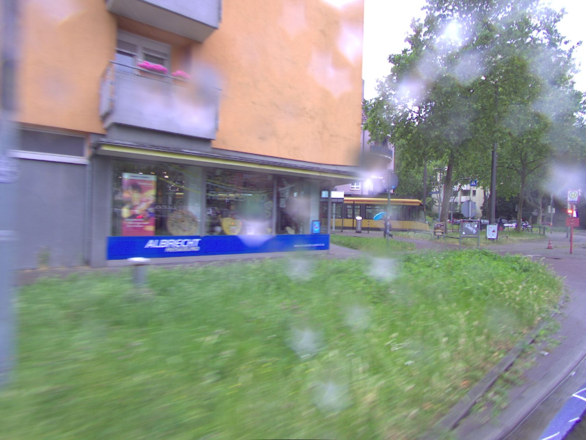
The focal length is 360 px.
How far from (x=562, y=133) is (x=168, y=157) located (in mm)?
37419

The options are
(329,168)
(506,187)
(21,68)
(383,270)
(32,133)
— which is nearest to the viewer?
(21,68)

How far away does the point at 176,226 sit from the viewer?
9.83 meters

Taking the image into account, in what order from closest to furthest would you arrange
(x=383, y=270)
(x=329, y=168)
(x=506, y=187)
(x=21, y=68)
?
(x=21, y=68)
(x=383, y=270)
(x=329, y=168)
(x=506, y=187)

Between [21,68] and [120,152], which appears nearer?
[21,68]

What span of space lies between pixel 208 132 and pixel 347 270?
5044 millimetres

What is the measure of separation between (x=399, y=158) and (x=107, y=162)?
2187 cm

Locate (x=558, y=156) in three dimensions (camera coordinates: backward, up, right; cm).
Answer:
(-3420, 581, 2498)

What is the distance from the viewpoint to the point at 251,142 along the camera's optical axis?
11.2 meters

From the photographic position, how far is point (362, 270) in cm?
691

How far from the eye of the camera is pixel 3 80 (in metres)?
2.45

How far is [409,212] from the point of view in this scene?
30.5 m

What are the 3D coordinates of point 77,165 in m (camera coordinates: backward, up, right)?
(-8.45, 1.22, -5.01)

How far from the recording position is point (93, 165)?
8518 millimetres

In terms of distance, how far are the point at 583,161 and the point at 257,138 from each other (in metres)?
31.6

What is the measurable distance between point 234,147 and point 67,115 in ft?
14.0

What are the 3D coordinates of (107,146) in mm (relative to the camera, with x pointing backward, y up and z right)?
(-7820, 1513, -4000)

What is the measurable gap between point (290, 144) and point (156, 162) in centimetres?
434

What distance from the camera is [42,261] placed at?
26.4 feet

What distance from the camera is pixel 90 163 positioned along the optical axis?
8.45 meters

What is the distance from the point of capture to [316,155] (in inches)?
502

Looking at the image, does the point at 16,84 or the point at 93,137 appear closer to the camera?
the point at 16,84

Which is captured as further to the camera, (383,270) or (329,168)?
(329,168)
